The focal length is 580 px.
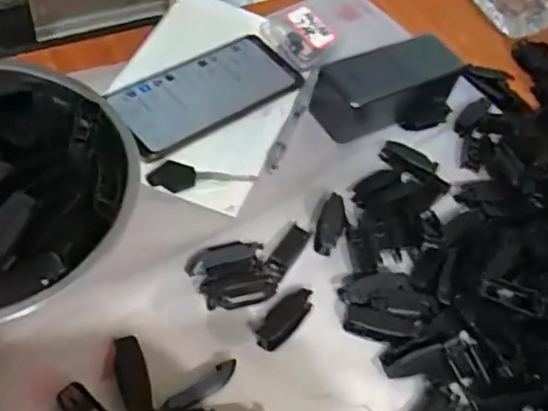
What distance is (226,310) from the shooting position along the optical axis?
394 millimetres

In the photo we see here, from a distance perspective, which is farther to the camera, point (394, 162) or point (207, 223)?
point (394, 162)

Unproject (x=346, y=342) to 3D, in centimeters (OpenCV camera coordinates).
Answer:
(4.9, 9.3, 39.4)

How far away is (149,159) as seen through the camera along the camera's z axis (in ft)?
1.463

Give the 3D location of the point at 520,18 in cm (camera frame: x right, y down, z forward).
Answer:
(25.0, -18.9, 58.5)

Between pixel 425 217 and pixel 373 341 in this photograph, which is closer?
pixel 373 341

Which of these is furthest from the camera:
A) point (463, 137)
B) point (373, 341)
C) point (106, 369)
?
point (463, 137)

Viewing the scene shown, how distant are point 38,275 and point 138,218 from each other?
0.103 metres

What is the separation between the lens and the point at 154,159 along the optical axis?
0.446 metres

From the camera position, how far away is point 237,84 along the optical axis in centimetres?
49.8

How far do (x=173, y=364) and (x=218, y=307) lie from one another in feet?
0.163

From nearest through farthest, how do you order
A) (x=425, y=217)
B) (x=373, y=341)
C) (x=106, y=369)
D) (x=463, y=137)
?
1. (x=106, y=369)
2. (x=373, y=341)
3. (x=425, y=217)
4. (x=463, y=137)

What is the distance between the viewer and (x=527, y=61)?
58.0cm

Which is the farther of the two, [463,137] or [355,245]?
[463,137]

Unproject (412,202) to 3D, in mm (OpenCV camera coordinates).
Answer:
(108, -3, 449)

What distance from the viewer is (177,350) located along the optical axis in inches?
14.58

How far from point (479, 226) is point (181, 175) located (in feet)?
0.759

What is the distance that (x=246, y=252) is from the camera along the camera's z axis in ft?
1.322

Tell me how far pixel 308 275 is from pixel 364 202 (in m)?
0.080

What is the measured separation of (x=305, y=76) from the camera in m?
0.531

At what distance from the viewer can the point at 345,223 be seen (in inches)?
17.19

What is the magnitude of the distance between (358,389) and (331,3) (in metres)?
0.392

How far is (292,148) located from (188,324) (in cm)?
17.5
